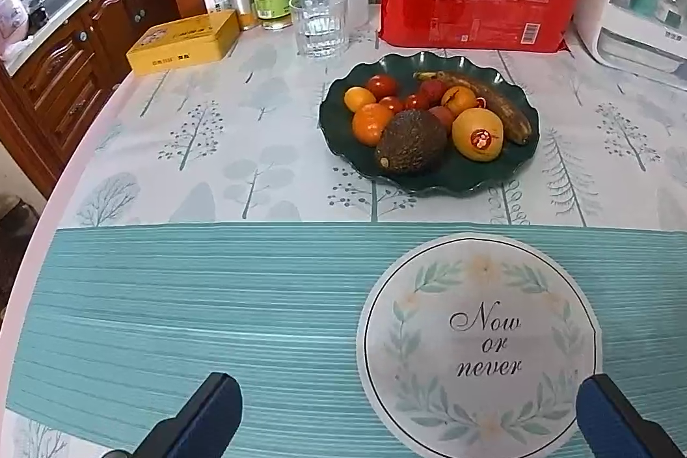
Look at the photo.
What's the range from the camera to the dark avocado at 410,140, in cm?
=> about 35.0 cm
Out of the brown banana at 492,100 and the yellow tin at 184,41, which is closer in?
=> the brown banana
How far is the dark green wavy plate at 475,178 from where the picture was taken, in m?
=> about 0.386 m
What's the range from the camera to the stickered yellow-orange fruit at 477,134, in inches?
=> about 14.6 in
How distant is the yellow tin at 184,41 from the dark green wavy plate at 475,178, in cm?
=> about 50.1 cm
